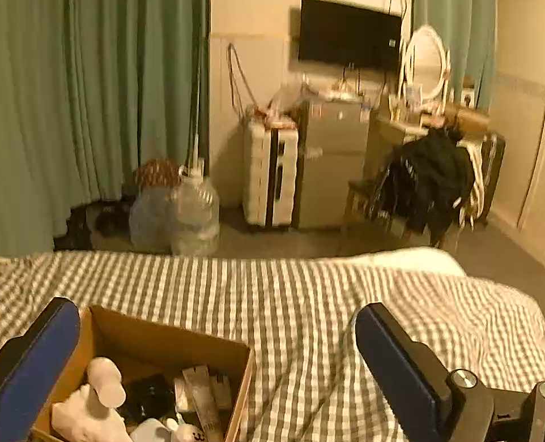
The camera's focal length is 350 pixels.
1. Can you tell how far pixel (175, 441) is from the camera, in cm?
Approx. 33.9 cm
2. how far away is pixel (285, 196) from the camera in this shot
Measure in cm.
Approx. 206.5 cm
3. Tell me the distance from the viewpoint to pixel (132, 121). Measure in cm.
Approx. 214.1 cm
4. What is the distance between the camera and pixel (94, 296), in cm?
Approx. 53.7 cm
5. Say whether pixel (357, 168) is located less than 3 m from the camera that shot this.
Yes
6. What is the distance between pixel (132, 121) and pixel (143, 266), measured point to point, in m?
Approx. 1.825 m
